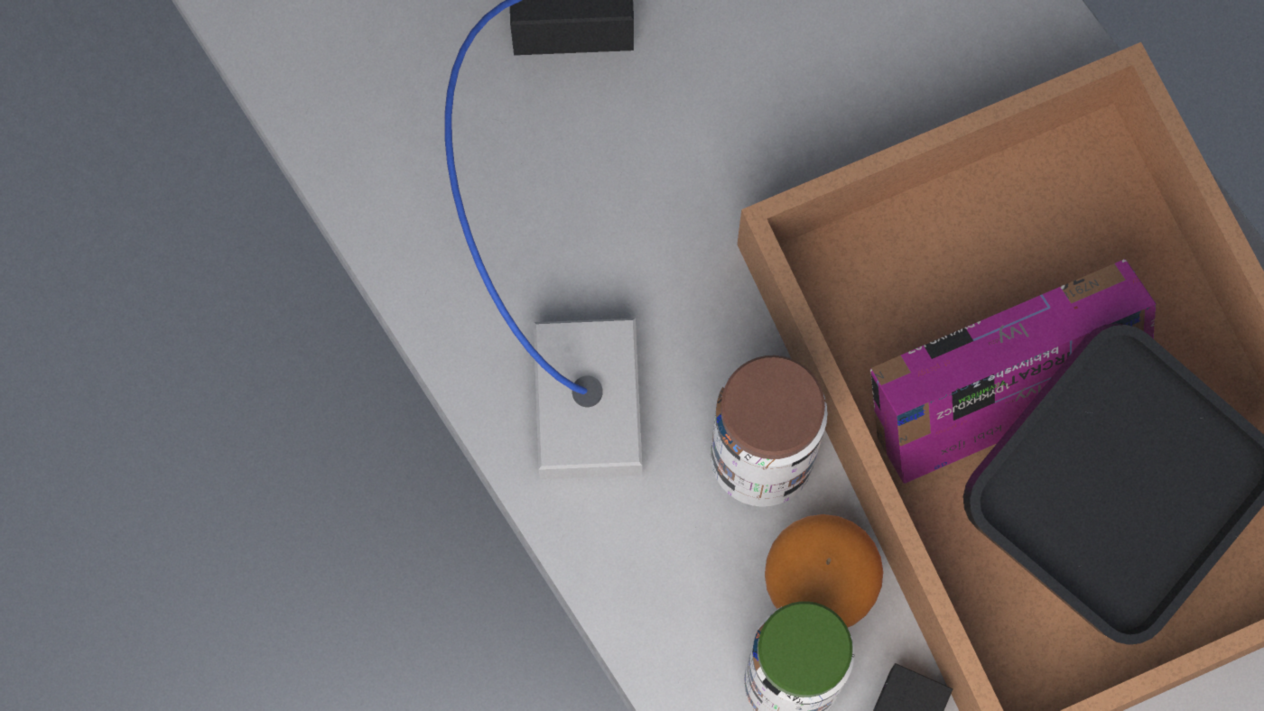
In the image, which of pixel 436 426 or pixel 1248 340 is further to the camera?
pixel 436 426

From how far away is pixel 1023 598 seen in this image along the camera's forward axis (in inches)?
66.37

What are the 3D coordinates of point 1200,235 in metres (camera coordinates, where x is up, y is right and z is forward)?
(0.082, 0.390, 1.723)

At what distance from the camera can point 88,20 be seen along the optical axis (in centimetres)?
260.3

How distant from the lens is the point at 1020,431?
5.252 ft

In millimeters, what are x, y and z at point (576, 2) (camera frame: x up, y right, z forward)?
(245, -39, 1743)

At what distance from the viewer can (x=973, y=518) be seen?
1.601 metres

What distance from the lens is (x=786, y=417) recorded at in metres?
1.574

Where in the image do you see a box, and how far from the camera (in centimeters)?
(993, 369), 163.1 centimeters

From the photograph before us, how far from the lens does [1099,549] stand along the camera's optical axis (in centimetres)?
162.7

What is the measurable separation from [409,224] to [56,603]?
33.63 inches

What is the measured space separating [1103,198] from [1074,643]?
1.040 ft

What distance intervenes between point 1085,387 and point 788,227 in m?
0.239

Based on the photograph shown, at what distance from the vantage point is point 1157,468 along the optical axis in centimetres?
162.8

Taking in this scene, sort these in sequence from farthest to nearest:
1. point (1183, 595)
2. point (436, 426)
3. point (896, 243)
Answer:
point (436, 426) → point (896, 243) → point (1183, 595)

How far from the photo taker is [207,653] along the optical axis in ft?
7.952

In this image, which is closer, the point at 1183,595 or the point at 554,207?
the point at 1183,595

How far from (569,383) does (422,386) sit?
127 millimetres
